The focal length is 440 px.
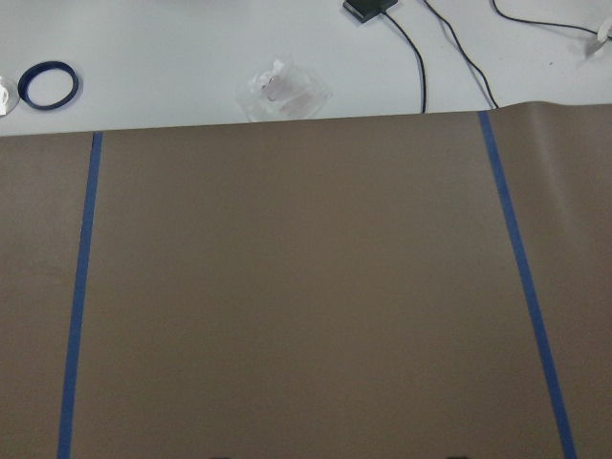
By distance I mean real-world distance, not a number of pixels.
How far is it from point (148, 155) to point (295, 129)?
144mm

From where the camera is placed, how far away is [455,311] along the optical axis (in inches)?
15.08

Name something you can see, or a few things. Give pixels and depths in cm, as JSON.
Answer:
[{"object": "plastic bag", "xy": [285, 88], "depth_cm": 54.9}, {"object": "blue tape roll", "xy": [47, 84], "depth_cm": 54.7}]

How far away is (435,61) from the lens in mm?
569

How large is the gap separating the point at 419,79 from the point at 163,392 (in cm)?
45.7

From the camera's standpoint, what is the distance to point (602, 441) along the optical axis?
0.354m

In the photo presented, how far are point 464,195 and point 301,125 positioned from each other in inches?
6.72

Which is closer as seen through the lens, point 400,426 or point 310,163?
point 400,426

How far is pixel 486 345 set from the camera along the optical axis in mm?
375

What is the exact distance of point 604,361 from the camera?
1.227 ft

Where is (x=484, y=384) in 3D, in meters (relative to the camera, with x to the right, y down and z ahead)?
(0.146, 0.126, 0.364)

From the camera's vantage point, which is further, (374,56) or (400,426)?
(374,56)

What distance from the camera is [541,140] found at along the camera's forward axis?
443 millimetres

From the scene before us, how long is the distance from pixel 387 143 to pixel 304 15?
0.878ft

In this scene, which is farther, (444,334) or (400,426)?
(444,334)

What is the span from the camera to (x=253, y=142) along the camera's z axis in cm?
43.4

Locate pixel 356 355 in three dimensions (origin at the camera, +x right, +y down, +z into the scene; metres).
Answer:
(0.042, 0.103, 0.370)

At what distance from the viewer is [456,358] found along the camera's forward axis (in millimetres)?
370
